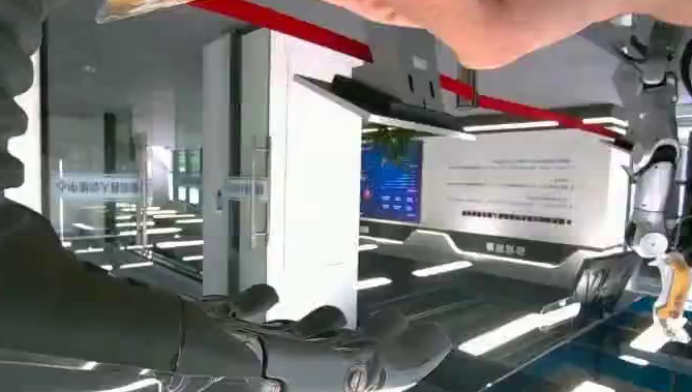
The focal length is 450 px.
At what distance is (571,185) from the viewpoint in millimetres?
6461

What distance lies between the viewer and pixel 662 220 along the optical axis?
1449 mm

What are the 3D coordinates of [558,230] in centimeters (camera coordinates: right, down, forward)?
(306.5, 49.9, 659.1)

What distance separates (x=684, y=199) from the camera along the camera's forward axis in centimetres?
149.5

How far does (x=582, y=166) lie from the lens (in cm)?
637.4

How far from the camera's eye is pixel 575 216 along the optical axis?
644.2 cm

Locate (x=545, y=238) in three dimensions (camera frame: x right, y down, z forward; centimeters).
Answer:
(293.7, 63.0, 670.4)

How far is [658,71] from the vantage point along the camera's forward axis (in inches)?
57.56

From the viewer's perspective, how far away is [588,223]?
6343 millimetres

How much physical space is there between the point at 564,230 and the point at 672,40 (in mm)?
5575

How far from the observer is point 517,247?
697.5 cm

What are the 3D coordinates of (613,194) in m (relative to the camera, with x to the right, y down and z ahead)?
(3.604, -0.011, 6.156)

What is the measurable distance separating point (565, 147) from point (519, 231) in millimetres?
1392

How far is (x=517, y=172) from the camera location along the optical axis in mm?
6956
